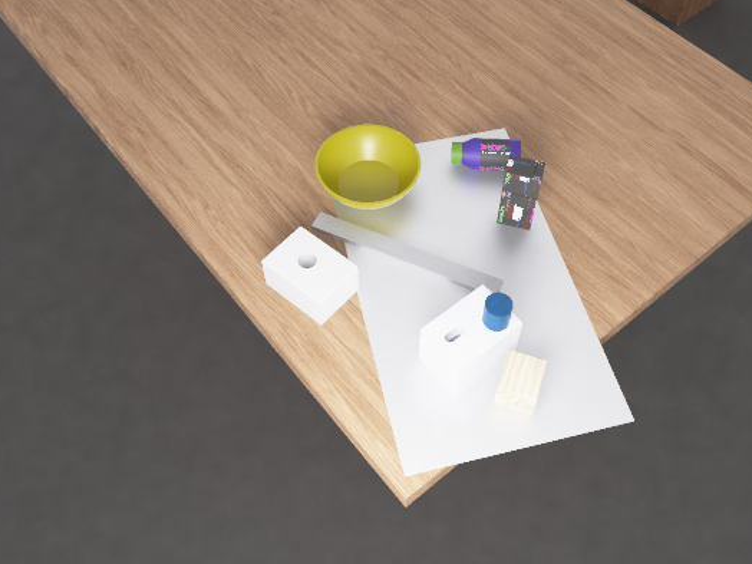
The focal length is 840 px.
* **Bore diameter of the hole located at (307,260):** 0.9 inches
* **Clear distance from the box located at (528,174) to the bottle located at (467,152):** 2.0 inches
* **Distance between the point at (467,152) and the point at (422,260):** 6.8 inches
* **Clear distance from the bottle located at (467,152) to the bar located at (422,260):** 5.7 inches
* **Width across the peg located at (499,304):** 1.2 inches
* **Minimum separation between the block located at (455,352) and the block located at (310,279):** 4.6 inches
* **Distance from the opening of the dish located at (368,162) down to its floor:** 1.6 inches
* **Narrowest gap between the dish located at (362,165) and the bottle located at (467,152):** 1.9 inches
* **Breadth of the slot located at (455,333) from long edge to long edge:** 0.5 inches
